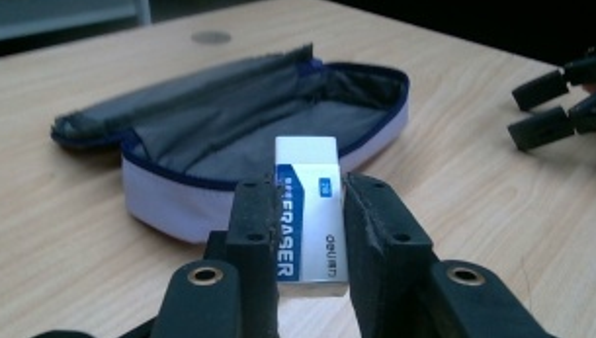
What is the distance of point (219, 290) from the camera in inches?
2.55

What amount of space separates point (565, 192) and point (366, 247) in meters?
0.290

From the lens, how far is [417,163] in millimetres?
328

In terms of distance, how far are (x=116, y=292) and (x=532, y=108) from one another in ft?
1.301

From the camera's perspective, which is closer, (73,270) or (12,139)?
(73,270)

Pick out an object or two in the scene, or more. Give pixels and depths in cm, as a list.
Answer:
- blue label (296, 194): 10.1 cm
- case (245, 135): 32.4 cm

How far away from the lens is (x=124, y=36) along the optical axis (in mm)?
514

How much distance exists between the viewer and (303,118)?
354 mm

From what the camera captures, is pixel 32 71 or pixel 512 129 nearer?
pixel 512 129

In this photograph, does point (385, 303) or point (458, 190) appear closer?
point (385, 303)

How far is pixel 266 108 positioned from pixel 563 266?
8.98 inches

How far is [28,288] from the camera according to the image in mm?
205

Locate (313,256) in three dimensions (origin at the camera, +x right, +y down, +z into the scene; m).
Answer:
(0.003, 0.019, 0.093)

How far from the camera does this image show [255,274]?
7.4cm

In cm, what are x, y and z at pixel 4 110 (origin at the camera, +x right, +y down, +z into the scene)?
(-25.3, -5.1, 34.9)

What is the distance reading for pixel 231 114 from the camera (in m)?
0.324

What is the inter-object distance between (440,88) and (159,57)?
0.300 m

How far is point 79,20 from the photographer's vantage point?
5.443ft
